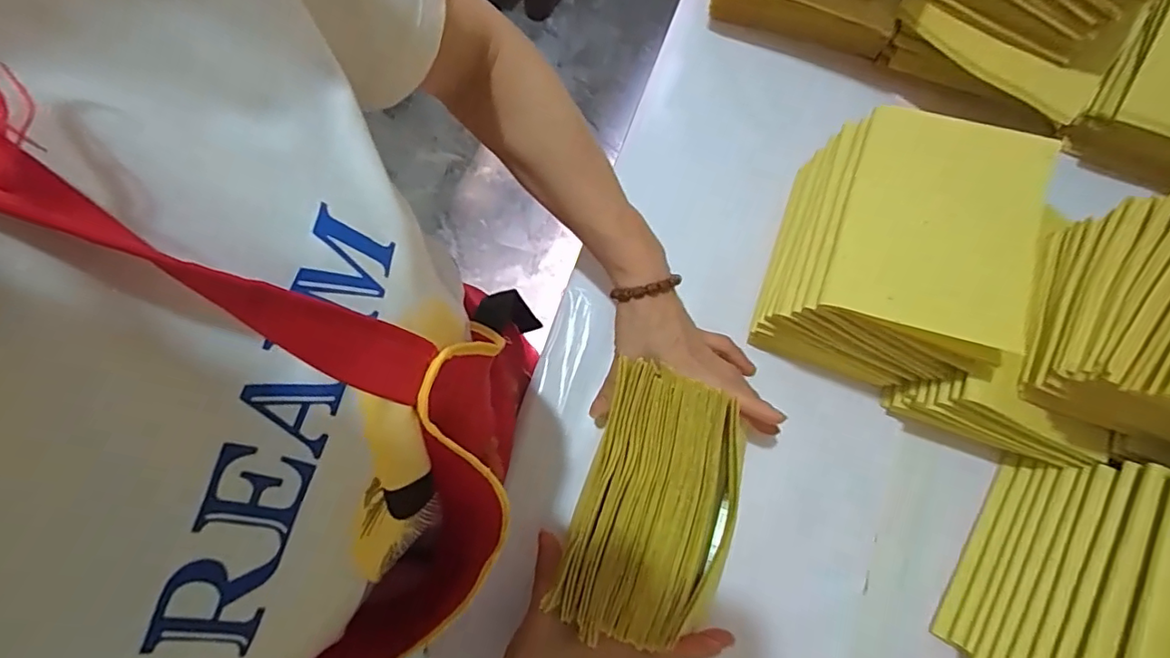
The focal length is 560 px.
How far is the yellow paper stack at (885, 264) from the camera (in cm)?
41.0
